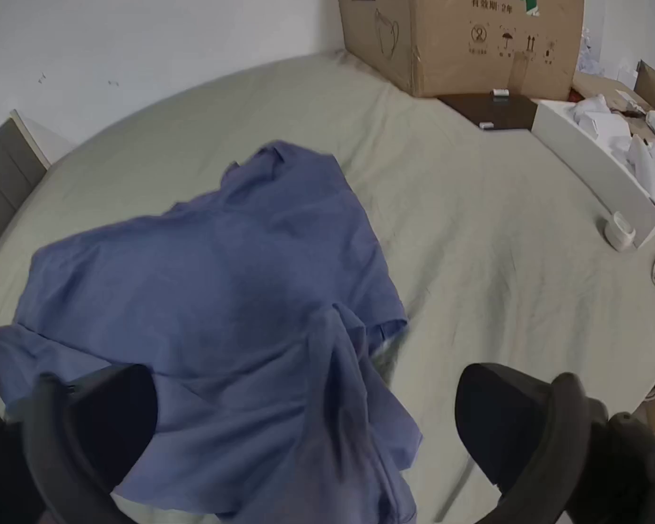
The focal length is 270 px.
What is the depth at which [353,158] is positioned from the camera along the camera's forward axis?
0.343 meters

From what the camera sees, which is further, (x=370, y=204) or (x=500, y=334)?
(x=370, y=204)

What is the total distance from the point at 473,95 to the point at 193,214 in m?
0.587

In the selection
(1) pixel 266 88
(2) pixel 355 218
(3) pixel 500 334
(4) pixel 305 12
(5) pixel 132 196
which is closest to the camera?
(3) pixel 500 334

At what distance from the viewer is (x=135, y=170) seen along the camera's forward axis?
437 millimetres

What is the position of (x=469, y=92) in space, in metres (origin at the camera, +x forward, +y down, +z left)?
(0.457, -0.358, -0.321)

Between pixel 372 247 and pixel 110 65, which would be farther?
pixel 110 65

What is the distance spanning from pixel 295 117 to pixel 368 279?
370 millimetres

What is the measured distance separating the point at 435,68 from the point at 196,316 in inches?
22.71

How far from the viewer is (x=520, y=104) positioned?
42.5 centimetres

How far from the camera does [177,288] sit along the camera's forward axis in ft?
0.777

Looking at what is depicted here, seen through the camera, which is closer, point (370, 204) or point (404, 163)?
point (370, 204)

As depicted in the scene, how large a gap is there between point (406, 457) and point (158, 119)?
91.9 cm

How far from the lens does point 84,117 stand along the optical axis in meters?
0.711

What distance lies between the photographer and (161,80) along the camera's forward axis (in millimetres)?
736

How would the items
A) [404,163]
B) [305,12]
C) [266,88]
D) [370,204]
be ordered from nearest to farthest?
[370,204] → [404,163] → [266,88] → [305,12]

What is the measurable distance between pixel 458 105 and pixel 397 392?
50.5 centimetres

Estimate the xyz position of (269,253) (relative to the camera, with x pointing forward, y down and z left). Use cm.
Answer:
(24.4, -0.7, 5.4)

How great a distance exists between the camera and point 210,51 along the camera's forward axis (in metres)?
0.710

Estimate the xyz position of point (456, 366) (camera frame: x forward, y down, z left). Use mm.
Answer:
(184, 82, -100)

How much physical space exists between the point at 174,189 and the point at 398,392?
0.401 metres

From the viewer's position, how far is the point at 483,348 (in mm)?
188

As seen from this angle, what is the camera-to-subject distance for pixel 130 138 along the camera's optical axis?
580mm
